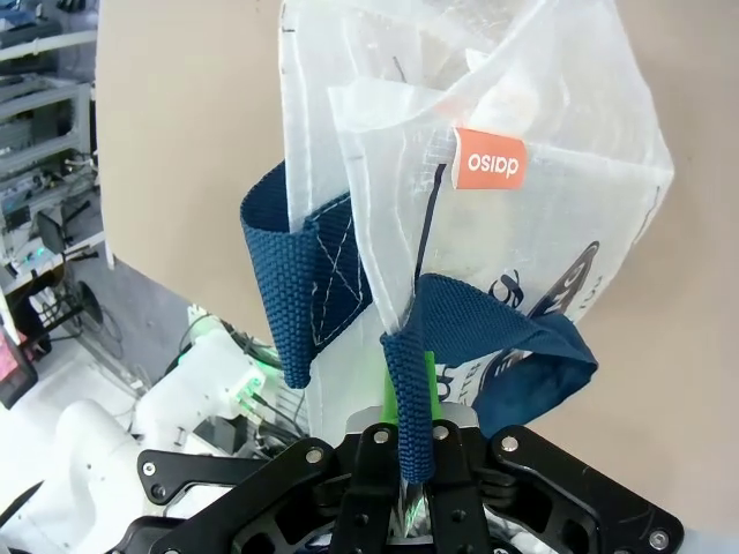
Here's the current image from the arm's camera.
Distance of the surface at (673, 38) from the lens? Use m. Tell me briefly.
Depth: 0.22 metres.
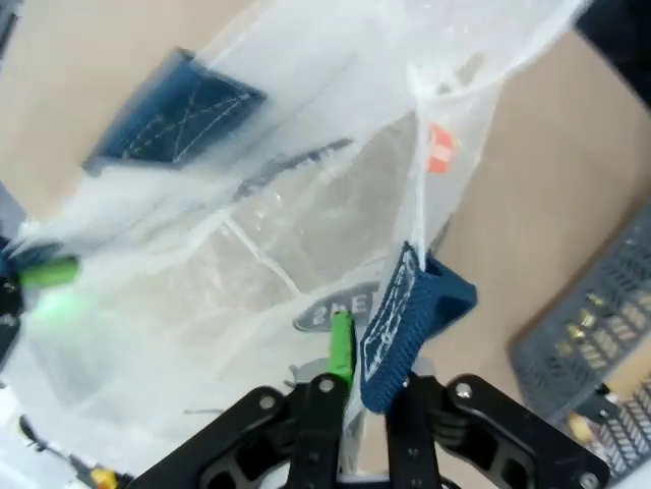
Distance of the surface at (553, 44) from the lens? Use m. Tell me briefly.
Depth: 0.28 metres.
